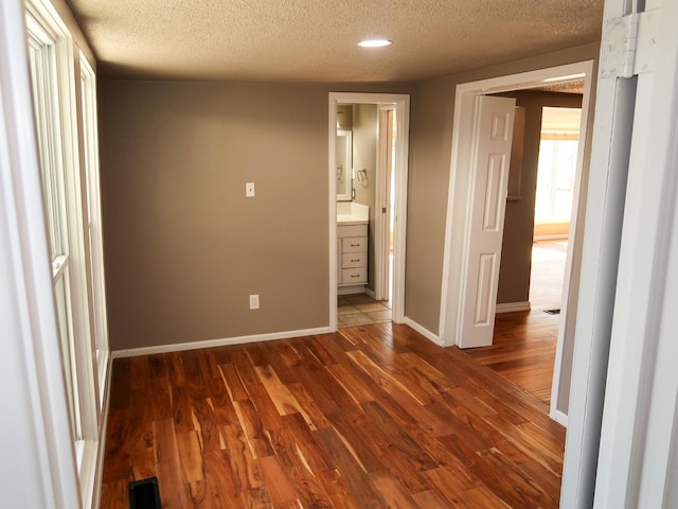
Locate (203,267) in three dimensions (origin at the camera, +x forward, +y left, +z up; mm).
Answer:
(4109, 1090, -107)

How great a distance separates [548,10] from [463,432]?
2189 mm

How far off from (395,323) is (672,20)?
162 inches

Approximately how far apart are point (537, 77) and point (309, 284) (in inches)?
94.1

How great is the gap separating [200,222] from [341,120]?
2.44 metres

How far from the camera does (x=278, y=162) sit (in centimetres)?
414

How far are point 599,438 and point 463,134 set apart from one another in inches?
125

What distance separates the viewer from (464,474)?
8.32 feet

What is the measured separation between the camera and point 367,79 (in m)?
3.91

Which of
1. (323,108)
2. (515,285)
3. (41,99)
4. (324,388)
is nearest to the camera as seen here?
(41,99)

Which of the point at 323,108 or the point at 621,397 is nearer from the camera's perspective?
the point at 621,397

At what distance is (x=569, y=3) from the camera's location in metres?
1.90

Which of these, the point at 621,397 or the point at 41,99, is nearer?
the point at 621,397

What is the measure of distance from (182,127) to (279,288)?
4.94ft

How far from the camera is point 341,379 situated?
3.62 metres

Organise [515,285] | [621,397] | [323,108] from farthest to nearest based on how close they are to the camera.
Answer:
[515,285] → [323,108] → [621,397]

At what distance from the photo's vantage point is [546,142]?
9672 millimetres

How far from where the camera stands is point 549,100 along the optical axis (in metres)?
4.99

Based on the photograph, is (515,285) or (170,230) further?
(515,285)

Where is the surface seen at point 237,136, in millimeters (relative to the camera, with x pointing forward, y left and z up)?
(4016, 798, 931)

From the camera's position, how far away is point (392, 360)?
156 inches

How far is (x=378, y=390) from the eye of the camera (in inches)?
136

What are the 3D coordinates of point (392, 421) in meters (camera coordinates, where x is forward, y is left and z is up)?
(3.04, -0.32, -1.00)
